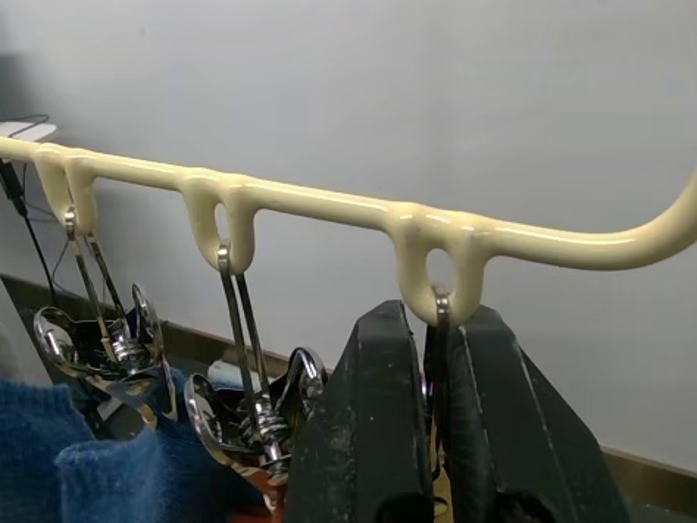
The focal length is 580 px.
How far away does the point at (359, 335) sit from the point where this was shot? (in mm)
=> Depth: 83 mm.
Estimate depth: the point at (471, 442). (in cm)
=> The camera is 6.9 cm from the point at (471, 442).
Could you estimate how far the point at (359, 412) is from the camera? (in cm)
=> Estimated at 6.9 cm.
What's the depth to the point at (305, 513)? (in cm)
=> Around 6.1 cm.
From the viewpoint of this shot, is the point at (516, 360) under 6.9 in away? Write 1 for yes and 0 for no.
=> 1
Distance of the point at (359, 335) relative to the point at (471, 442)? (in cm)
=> ~2.2 cm
